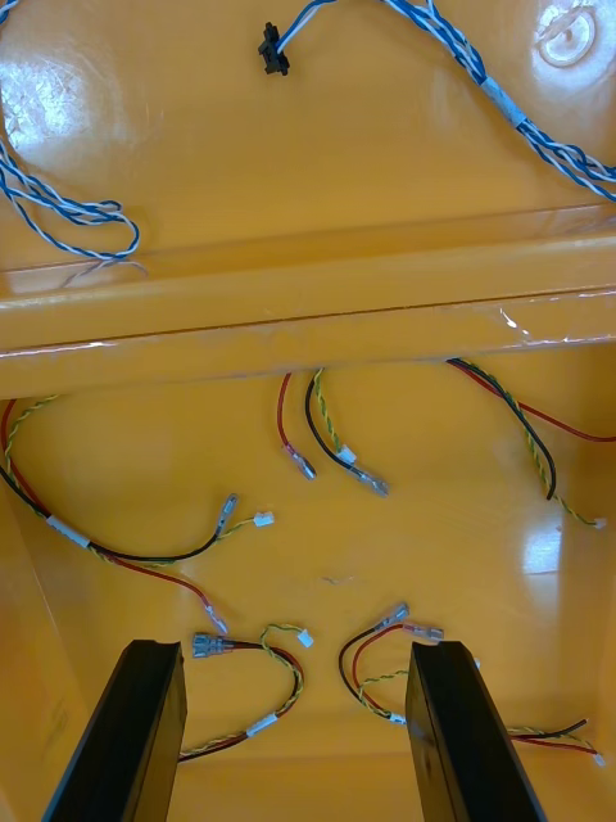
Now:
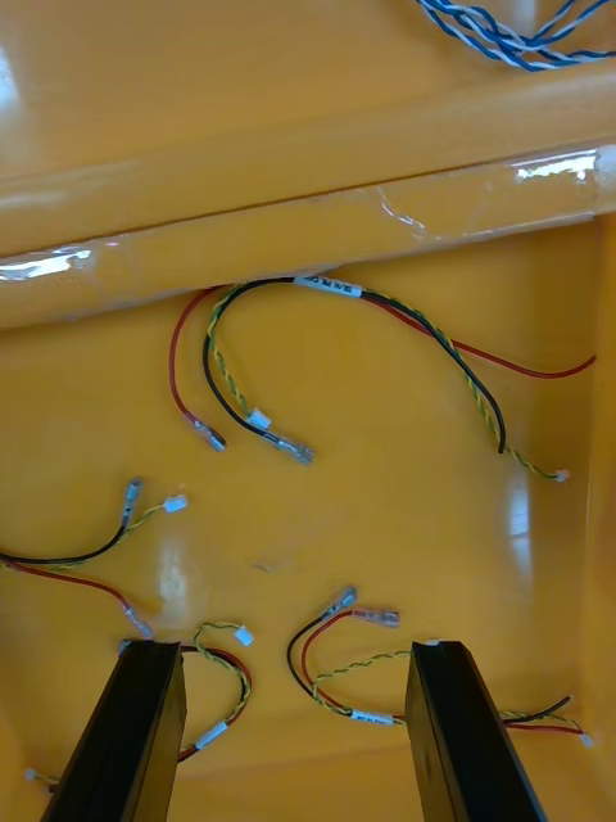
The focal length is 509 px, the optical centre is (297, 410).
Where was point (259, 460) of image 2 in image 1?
[341, 488]
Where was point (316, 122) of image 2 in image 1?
[458, 253]
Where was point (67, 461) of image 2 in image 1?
[176, 476]
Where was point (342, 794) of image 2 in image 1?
[373, 788]
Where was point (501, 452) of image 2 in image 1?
[549, 499]
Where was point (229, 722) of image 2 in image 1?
[279, 714]
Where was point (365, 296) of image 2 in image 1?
[450, 361]
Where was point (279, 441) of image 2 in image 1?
[361, 474]
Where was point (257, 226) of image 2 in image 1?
[402, 325]
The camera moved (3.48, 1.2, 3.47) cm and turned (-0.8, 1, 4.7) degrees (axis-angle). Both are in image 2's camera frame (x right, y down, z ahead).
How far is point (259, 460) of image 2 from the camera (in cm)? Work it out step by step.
Match in image 1: (341, 488)
Lens distortion: small
With the camera's turn undone = (341, 488) rotated by (0.8, -1, -4.7) degrees = (338, 477)
Disparity in x = 338 − 259 = 79 px
Pixels from centre = 338 − 297 = 41 px
Depth = (focal length × move right − pixels from centre × move ahead) ÷ disparity = (509 × 3.48 − 41 × 3.47) ÷ 79 = (1771.32 − 142.27) ÷ 79 = 1629.05 ÷ 79 = 20.6 cm
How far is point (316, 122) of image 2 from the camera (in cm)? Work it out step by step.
Match in image 1: (458, 253)
Lens distortion: small
With the camera's turn undone = (458, 253) rotated by (0.8, -1, -4.7) degrees = (435, 234)
Disparity in x = 435 − 316 = 119 px
Pixels from centre = 435 − 297 = 138 px
Depth = (focal length × move right − pixels from centre × move ahead) ÷ disparity = (509 × 3.48 − 138 × 3.47) ÷ 119 = (1771.32 − 478.86) ÷ 119 = 1292.46 ÷ 119 = 10.9 cm
